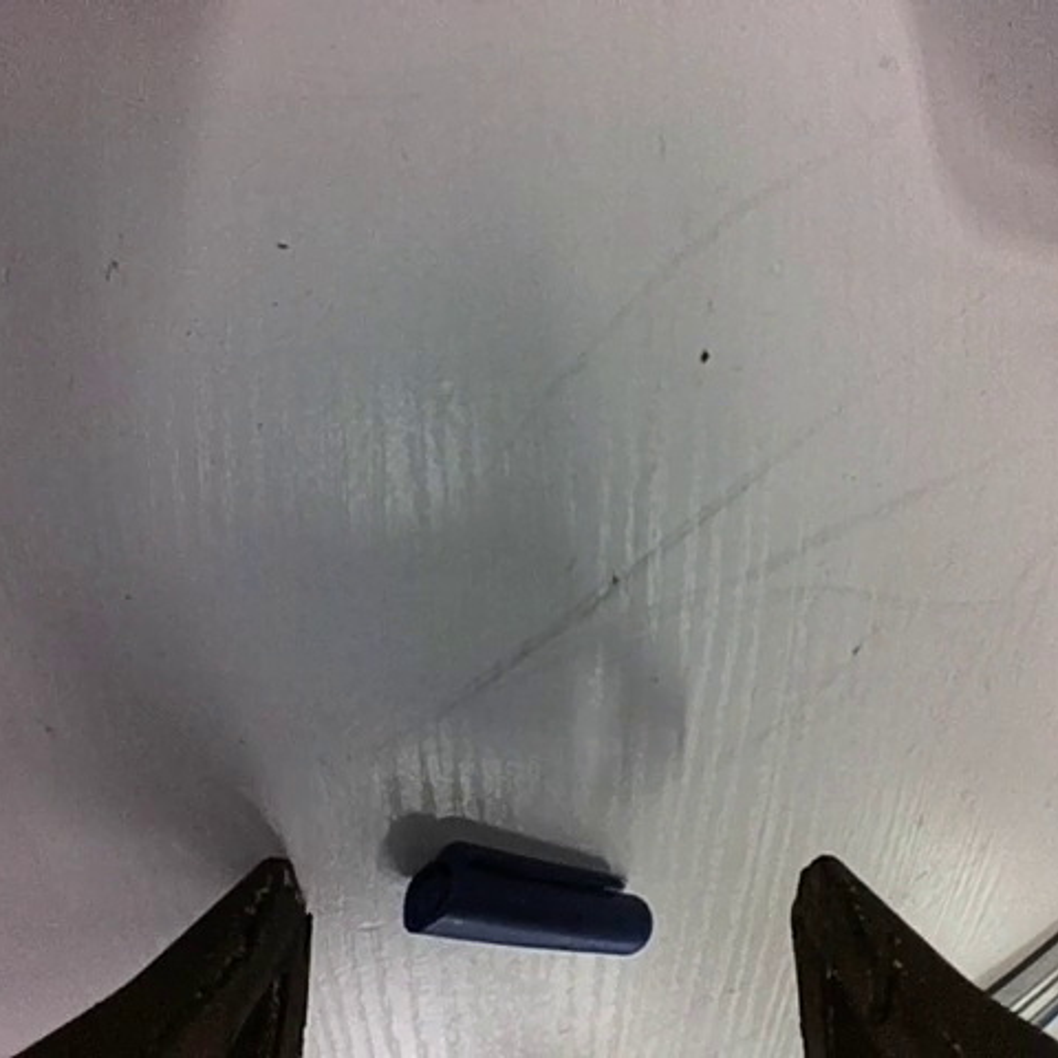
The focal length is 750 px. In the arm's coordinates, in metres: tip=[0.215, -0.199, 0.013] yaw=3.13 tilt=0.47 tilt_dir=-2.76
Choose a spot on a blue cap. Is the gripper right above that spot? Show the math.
Blue cap: pixel (530, 904)
Going straight down, the gripper lands at: (515, 828)
Gap right in the image ≈ -0.001 m
Gap up in the image ≈ -0.010 m
Image right, in the arm's axes = (cos(yaw), sin(yaw)) = (cos(3.13), sin(3.13)) = (-1.000, 0.012)
Image up, in the arm's axes = (-sin(yaw), cos(yaw)) = (-0.012, -1.000)
Move = gap right · image right + gap up · image up = -0.001 · (-1.000, 0.012) + (-0.010) · (-0.012, -1.000) = (0.001, 0.010) m
Target = tip + move = (0.215, -0.199) + (0.001, 0.010) = (0.216, -0.189) m
Length of the move = √(0.001² + 0.010²) = 0.010 m
Lined up (within 0.02 m)? 0.010 < 0.02, so yes
